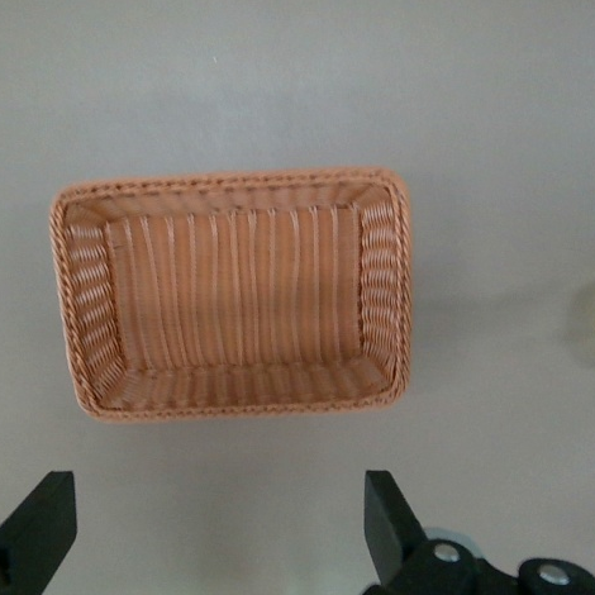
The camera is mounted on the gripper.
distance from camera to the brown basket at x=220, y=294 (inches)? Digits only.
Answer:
21.2
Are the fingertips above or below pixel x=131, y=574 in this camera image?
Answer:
Above
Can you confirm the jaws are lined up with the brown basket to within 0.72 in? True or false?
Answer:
False
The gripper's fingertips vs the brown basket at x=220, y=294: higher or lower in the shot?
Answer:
Lower
